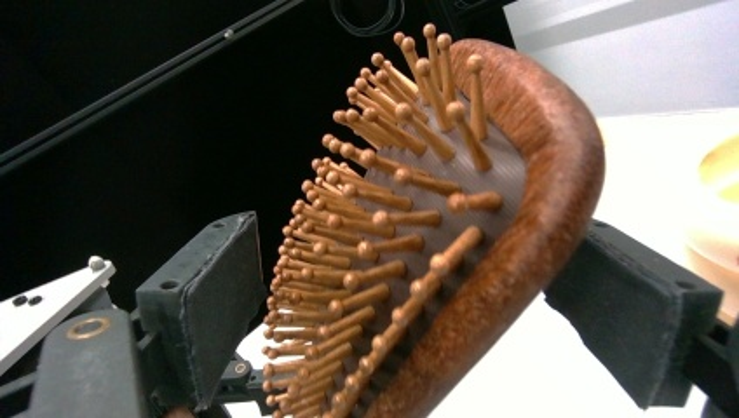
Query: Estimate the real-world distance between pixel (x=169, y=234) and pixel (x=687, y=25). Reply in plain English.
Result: Measured point to point, pixel (x=169, y=234) and pixel (x=687, y=25) are 165.3 centimetres apart.
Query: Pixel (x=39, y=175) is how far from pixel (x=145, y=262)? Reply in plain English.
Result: A string stretched from pixel (x=145, y=262) to pixel (x=39, y=175) would measure 35.2 centimetres.
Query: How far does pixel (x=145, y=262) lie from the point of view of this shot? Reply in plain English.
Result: In camera coordinates, pixel (x=145, y=262) has a depth of 115.1 centimetres.
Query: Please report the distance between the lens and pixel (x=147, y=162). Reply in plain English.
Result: The camera is separated from pixel (x=147, y=162) by 109.3 centimetres.
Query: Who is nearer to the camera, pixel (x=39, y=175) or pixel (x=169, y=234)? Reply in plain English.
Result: In this photo, of pixel (x=39, y=175) and pixel (x=169, y=234), the one closer to the camera is pixel (x=39, y=175).
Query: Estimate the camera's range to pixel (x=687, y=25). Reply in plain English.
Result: The depth of pixel (x=687, y=25) is 108.9 centimetres.
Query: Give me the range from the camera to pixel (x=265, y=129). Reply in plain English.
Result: From the look of it, pixel (x=265, y=129) is 123.7 centimetres from the camera.
